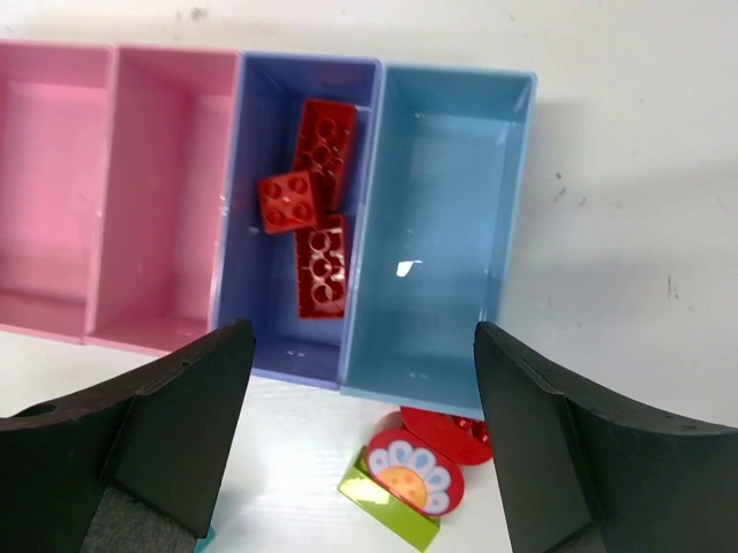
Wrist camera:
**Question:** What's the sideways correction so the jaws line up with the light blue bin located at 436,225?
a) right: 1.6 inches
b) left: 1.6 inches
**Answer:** a) right: 1.6 inches

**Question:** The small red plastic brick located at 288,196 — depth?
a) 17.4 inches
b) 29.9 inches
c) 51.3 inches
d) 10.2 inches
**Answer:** d) 10.2 inches

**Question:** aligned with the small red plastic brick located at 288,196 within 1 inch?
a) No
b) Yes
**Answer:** a) No

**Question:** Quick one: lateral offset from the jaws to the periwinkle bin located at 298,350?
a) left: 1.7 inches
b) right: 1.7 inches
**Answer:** a) left: 1.7 inches

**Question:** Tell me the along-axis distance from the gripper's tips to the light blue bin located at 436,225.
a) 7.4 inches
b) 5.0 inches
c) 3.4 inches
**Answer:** b) 5.0 inches

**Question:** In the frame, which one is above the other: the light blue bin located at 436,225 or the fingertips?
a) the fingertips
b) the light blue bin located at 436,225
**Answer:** b) the light blue bin located at 436,225

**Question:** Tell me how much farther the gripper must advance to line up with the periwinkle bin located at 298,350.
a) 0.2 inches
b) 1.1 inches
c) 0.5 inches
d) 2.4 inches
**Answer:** d) 2.4 inches

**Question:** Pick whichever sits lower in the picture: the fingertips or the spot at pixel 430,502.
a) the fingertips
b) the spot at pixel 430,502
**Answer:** b) the spot at pixel 430,502

